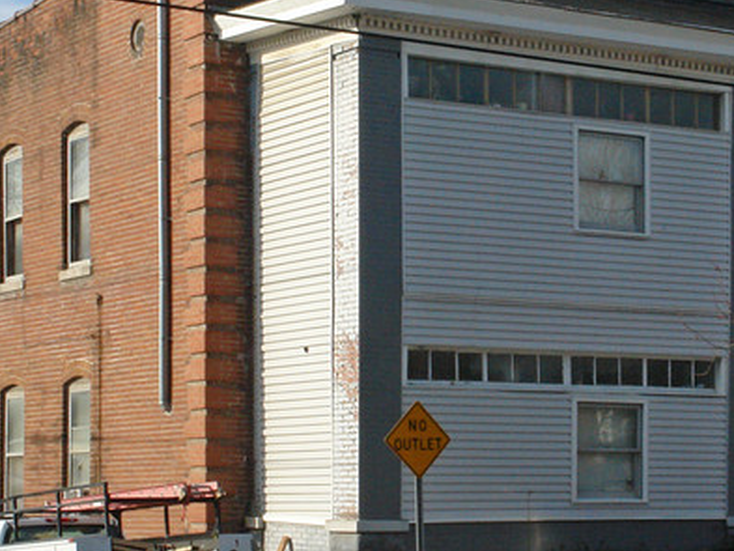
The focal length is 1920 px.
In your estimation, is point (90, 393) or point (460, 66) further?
point (90, 393)

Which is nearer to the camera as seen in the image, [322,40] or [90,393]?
[322,40]

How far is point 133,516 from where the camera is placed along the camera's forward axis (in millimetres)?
25880

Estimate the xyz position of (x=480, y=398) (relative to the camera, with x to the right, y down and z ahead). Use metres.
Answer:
(1.36, 1.47, 22.89)

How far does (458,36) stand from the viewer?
22.8 m

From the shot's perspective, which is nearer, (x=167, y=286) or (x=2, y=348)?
(x=167, y=286)

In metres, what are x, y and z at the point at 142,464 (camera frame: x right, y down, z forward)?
(-2.98, 2.50, 25.58)

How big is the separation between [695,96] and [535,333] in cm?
400

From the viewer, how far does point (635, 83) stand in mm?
24176

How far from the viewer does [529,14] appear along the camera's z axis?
2297cm

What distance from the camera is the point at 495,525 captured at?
22.8 metres

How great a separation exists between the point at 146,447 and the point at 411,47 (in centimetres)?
670

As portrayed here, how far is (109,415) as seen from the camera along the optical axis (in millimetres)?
26509

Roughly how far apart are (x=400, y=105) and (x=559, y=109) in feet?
7.65

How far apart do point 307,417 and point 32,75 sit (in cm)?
896

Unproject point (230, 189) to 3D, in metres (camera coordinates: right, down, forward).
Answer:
(-1.69, -1.07, 23.82)

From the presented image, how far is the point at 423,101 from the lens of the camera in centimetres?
2264

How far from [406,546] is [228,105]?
5918 millimetres

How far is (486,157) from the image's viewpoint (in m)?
23.1

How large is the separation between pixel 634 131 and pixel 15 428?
36.9ft

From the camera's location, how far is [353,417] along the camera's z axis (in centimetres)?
2209
